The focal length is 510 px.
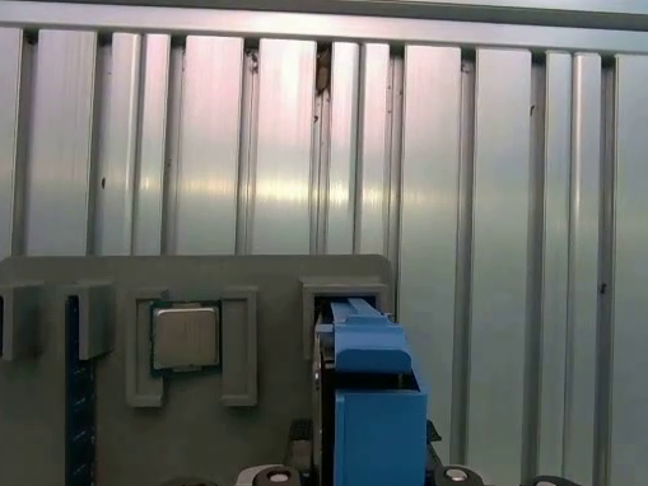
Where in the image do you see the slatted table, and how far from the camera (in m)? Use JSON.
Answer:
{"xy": [495, 188], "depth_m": 0.278}

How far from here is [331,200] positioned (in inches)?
10.84

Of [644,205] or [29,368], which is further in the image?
[644,205]

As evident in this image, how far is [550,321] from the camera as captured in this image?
276 mm

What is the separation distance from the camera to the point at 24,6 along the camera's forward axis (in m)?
0.27

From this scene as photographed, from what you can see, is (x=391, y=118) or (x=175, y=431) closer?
(x=175, y=431)

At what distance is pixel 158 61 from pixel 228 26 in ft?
0.14

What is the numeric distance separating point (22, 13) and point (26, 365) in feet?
0.62

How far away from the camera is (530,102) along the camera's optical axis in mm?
284

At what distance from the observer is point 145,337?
252mm

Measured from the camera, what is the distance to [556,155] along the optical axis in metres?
0.28

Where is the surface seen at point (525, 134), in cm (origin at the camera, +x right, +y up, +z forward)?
(11.2, 6.1, 28.0)

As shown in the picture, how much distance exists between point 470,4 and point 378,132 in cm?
8.9

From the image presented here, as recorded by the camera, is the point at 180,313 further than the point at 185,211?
No

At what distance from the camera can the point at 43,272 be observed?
0.26 m

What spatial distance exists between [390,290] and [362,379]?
0.15 meters

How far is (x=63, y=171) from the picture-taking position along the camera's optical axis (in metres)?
0.27

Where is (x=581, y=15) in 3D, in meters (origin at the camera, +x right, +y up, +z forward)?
(0.145, 0.128, 0.282)
